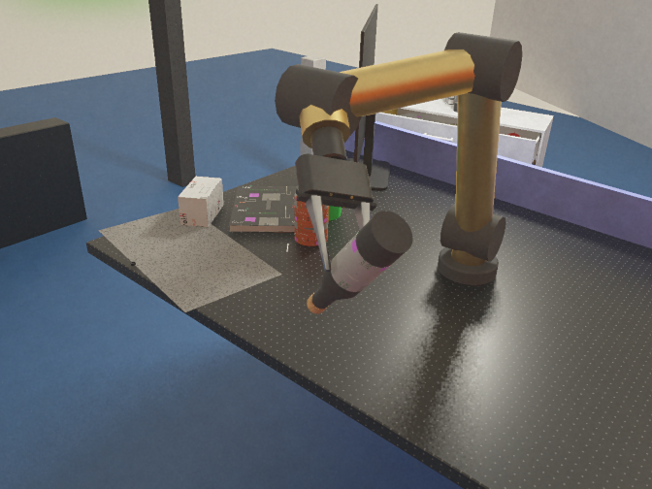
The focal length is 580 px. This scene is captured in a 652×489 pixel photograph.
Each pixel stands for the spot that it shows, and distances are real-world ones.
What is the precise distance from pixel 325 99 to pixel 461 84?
24.0cm

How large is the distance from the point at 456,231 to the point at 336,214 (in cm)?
37.6

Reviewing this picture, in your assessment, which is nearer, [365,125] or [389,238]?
[389,238]

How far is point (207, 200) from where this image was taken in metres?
1.41

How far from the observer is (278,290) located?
3.943ft

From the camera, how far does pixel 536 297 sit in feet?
3.95

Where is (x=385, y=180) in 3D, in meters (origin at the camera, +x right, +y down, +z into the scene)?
(0.175, -0.186, 1.705)

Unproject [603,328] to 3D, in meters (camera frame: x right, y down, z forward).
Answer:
(0.539, 0.164, 1.114)

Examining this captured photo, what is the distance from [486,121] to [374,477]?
3.689 feet

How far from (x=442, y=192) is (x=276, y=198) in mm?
483

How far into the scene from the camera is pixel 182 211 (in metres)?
1.42

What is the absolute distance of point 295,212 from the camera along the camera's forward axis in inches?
52.90

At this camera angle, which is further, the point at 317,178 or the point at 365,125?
the point at 365,125

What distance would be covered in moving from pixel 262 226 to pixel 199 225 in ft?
0.51

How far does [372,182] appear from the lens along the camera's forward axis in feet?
5.54

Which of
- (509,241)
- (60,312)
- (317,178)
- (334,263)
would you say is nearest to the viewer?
(334,263)

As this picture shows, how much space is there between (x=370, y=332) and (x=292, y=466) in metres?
0.82

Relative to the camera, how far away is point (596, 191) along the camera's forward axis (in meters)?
1.45

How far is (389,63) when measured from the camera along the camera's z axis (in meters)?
0.95

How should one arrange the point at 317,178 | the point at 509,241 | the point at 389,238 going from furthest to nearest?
1. the point at 509,241
2. the point at 317,178
3. the point at 389,238

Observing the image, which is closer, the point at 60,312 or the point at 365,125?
the point at 365,125

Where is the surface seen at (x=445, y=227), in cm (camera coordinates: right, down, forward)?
(25.3, -3.6, 122.5)

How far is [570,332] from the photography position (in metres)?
1.10
